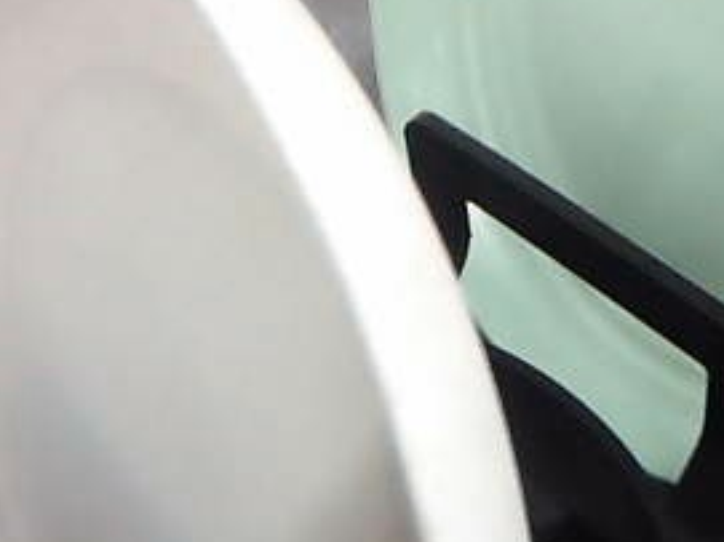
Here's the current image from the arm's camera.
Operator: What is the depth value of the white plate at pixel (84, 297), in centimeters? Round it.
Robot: around 23 centimeters
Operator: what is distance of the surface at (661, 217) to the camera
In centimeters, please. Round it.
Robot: around 28 centimeters
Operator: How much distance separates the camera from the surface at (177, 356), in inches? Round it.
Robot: around 8 inches
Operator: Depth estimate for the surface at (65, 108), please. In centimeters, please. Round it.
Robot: around 21 centimeters
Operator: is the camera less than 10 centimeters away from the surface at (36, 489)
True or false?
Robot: false
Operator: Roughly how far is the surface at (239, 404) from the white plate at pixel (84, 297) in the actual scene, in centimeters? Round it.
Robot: around 5 centimeters
